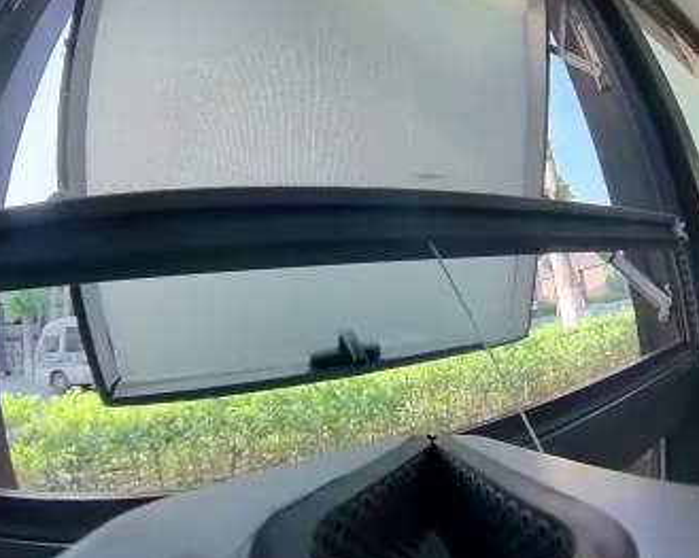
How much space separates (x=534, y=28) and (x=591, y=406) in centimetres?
70.1

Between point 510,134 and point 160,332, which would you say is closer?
point 160,332

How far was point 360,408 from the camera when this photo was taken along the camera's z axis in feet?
4.006

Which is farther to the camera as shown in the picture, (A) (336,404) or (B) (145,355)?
(A) (336,404)

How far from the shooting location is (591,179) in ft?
1.504

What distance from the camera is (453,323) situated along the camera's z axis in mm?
591

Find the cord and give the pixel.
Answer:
[485, 346]

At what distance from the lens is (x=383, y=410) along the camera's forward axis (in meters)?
1.243

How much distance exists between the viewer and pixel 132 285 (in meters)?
0.461

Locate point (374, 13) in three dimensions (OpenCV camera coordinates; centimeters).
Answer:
(2.1, -43.9, 44.6)

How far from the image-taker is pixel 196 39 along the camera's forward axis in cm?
40.4

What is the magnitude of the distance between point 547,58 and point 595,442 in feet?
2.200

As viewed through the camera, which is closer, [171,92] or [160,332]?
[171,92]

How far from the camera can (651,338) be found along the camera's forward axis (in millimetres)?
361

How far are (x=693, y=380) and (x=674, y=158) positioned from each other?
12.83 inches

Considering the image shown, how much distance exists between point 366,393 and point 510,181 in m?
0.971

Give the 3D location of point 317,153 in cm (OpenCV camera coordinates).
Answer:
(-5.3, -19.1, 48.1)

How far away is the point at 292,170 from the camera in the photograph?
479 mm
